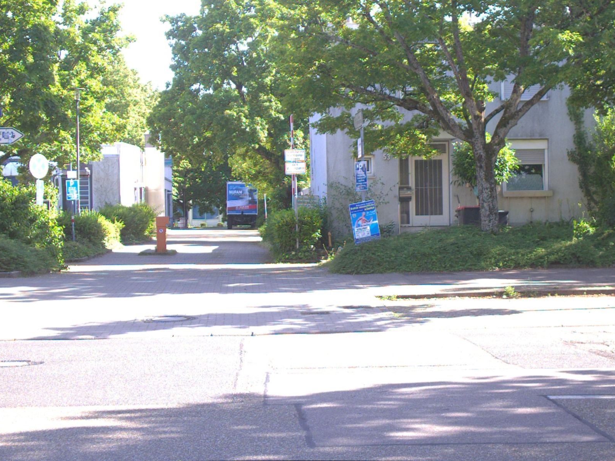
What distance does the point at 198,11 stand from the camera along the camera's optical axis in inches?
2426

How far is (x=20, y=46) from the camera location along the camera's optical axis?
2654 centimetres

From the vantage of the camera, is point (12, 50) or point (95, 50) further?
point (95, 50)

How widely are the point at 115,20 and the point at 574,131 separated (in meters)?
16.7

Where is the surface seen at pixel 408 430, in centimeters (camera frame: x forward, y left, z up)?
(877, -67, -132)

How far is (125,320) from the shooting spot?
18.5 metres

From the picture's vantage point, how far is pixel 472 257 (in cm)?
2661

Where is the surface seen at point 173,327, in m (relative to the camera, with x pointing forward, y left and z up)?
(17.50, 1.78, -1.29)

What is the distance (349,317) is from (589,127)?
69.3ft

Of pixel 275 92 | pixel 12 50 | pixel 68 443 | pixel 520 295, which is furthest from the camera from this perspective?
pixel 275 92

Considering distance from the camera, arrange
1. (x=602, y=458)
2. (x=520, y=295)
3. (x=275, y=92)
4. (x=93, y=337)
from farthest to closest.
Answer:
(x=275, y=92)
(x=520, y=295)
(x=93, y=337)
(x=602, y=458)

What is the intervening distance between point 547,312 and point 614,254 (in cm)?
860

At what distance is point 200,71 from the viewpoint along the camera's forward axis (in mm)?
59349

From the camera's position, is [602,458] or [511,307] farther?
[511,307]

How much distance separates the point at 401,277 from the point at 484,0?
6.52 m

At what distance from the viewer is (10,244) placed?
26900 millimetres

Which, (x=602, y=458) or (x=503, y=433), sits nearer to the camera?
(x=602, y=458)

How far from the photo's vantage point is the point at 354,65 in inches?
1113

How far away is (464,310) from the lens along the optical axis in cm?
1937

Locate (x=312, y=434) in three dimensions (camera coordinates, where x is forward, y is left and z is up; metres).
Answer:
(8.75, -0.03, -1.35)

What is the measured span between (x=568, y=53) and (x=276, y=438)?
58.3 feet

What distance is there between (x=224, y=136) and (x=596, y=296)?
42870 millimetres

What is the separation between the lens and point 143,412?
9.74 metres
